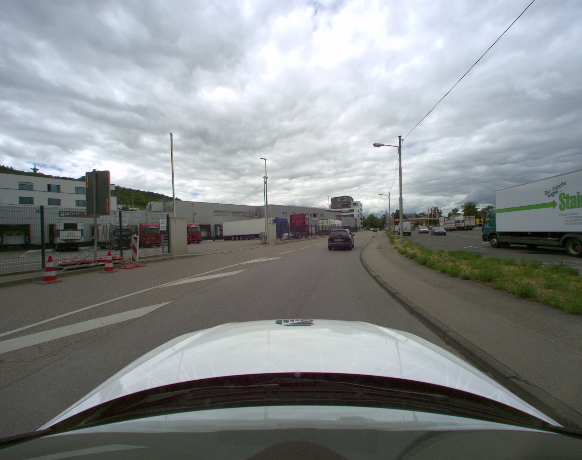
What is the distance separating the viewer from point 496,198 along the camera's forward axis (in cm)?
1504

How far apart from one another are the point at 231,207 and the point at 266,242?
46106mm

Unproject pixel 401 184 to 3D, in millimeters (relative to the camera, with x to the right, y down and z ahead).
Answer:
(8614, -3524, 18181)

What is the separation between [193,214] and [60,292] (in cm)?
5739

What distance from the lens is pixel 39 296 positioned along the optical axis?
5.25m

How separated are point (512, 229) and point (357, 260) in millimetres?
10030

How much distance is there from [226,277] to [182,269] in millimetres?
2550

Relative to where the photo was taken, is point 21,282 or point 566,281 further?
point 21,282

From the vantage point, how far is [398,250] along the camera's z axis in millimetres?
13264

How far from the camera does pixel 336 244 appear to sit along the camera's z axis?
56.5ft

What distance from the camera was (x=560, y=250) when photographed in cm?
1208

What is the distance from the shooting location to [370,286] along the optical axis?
625 centimetres

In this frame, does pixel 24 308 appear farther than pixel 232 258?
No

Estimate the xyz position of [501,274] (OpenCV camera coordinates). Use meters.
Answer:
(4.83, 1.02, 5.37)

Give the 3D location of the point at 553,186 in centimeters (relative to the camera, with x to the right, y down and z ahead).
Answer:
(1232, -203, 1098)

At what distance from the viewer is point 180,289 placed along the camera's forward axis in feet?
19.9

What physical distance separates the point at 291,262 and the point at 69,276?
800 centimetres

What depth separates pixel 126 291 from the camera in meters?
5.78

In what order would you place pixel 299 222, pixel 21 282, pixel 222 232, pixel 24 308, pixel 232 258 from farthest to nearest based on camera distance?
1. pixel 222 232
2. pixel 299 222
3. pixel 232 258
4. pixel 21 282
5. pixel 24 308

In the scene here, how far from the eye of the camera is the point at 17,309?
14.6 feet

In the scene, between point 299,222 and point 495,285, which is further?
point 299,222

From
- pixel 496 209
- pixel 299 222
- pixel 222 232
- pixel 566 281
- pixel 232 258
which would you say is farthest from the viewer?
pixel 222 232

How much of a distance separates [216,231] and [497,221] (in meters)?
59.1
